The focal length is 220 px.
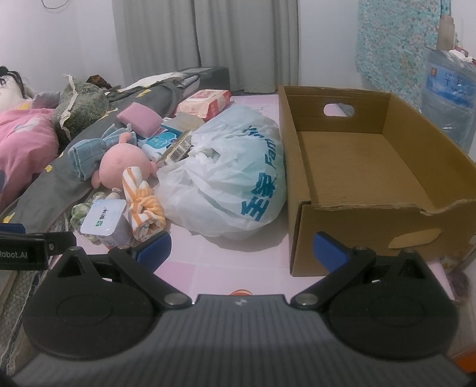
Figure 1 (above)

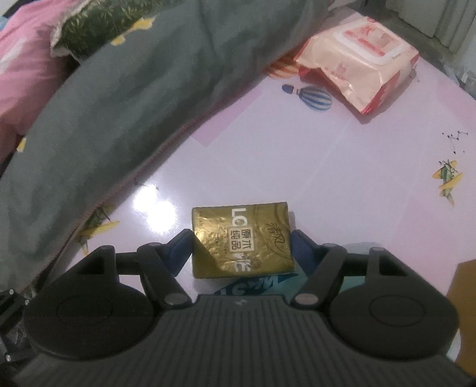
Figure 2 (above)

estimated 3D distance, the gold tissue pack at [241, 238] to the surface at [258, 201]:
68 mm.
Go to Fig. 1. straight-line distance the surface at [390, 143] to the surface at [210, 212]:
456 mm.
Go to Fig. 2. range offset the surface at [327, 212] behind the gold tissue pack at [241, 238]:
54 mm.
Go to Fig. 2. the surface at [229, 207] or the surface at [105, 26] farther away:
The surface at [105, 26].
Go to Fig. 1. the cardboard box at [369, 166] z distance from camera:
383 mm.
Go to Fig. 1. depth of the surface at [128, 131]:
426 mm.
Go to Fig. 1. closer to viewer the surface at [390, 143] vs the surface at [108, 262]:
The surface at [108, 262].
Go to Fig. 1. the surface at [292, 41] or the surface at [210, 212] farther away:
The surface at [292, 41].
